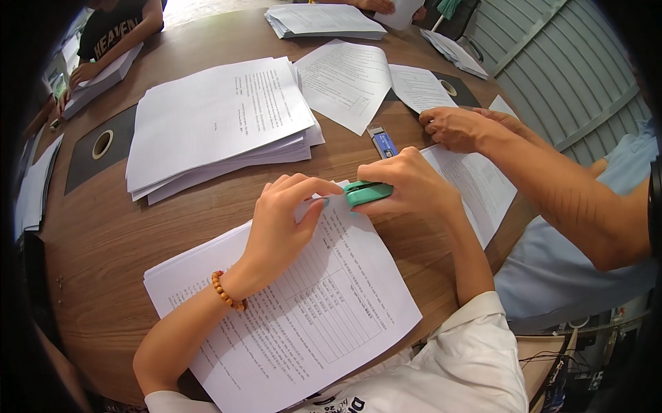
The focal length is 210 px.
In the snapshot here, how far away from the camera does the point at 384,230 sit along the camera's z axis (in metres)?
0.308

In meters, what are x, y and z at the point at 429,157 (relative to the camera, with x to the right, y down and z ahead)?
(0.167, -0.096, 0.363)

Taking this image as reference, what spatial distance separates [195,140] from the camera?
242mm

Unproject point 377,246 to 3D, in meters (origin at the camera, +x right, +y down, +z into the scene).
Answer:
(0.046, 0.046, 0.259)

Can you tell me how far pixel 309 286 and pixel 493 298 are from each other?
0.846 ft

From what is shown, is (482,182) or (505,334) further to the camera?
(482,182)

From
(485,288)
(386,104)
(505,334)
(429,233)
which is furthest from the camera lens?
(386,104)

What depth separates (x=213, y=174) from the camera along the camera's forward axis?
9.96 inches

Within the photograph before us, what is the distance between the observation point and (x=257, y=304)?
0.202 m

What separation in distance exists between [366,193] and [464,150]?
7.60 inches

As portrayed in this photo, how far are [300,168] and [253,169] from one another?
0.069 m

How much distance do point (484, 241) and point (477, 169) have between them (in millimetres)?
168

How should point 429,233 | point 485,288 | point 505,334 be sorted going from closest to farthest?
1. point 505,334
2. point 485,288
3. point 429,233

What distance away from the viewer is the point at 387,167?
0.695 feet

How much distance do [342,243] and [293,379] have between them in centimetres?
17.6

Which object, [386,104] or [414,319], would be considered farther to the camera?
[386,104]

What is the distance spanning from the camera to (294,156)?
287mm

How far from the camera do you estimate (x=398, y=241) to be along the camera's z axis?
30.7 cm

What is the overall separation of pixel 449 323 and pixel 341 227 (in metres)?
0.233

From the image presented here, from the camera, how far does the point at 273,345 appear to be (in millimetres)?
191

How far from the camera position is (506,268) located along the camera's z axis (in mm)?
305

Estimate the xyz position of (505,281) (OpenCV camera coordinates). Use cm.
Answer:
(29.0, 12.7, 27.5)
